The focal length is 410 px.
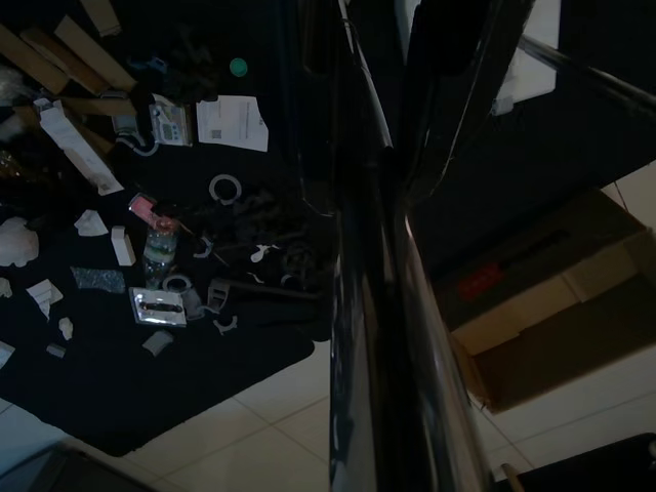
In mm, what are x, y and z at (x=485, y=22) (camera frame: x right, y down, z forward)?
(22, -31, 58)

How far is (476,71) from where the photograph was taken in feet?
0.21

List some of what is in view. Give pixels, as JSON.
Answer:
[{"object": "broom pole", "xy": [589, 70]}]

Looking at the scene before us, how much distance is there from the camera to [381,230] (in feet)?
0.24

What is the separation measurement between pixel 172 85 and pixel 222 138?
4.87 inches

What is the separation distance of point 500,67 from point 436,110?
0.45 inches

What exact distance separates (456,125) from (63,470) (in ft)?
5.21

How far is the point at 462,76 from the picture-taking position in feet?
0.21

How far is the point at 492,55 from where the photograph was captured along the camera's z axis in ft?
0.20

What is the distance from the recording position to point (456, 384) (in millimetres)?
69

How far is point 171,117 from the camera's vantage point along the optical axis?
2.410 feet

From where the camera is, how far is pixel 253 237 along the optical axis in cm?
82.5

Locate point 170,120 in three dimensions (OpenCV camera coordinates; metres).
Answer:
(-0.276, -0.220, 0.738)

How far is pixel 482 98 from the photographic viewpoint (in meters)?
0.07
